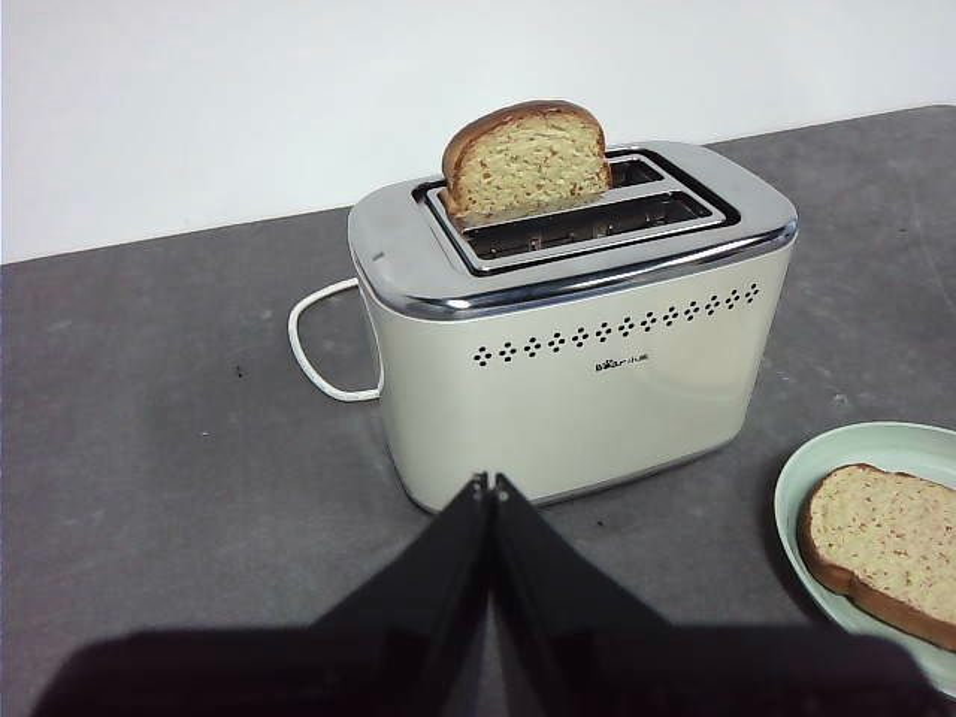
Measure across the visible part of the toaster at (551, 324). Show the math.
True span ≈ 17.8 cm
Opposite edges: (533, 215), (579, 493)
Span in the image = √((579 - 533)² + (493 - 215)²) = 282 px
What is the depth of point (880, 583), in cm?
37.3
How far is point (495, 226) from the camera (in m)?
0.381
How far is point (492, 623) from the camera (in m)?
0.399
